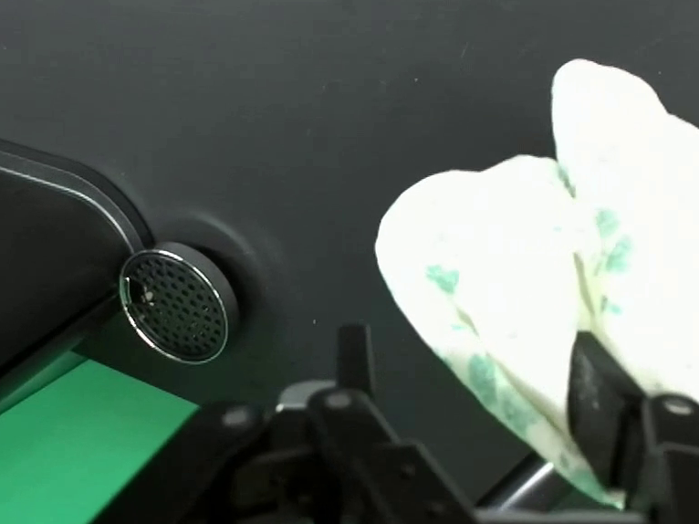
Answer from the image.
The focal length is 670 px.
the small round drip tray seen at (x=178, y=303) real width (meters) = 0.089
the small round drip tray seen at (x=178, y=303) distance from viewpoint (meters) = 0.462
